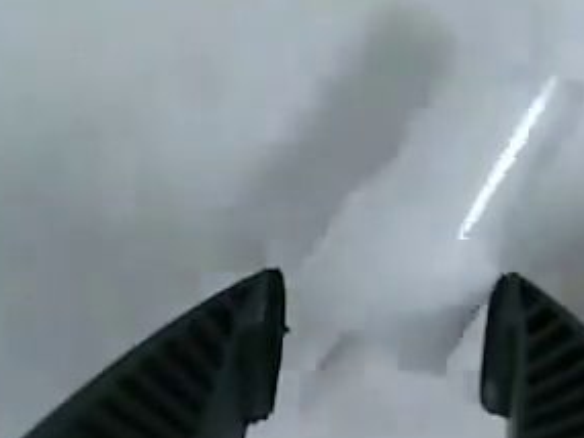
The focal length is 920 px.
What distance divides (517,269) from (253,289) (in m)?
0.043

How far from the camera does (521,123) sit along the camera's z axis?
14.3 centimetres

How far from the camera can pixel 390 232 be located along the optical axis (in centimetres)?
14.5

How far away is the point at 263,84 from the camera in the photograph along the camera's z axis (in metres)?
0.141

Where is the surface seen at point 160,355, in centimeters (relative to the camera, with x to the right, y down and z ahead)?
(-1.6, 1.7, 11.8)

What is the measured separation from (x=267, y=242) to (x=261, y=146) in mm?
15

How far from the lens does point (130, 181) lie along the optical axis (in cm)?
14.3

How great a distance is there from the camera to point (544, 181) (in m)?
0.144

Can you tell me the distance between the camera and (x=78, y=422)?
104 millimetres

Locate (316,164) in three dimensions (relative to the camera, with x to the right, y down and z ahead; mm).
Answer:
(4, -8, 143)

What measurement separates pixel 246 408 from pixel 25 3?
0.220 ft

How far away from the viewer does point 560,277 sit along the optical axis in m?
0.146

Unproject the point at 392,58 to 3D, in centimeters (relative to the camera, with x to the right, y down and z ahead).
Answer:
(1.5, -2.5, 14.1)

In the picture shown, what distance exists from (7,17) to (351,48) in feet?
0.167

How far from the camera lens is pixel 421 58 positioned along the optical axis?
14.1cm

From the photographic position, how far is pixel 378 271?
0.146 metres

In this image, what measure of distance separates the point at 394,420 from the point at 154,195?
0.172 feet

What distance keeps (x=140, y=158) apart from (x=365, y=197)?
0.035 m
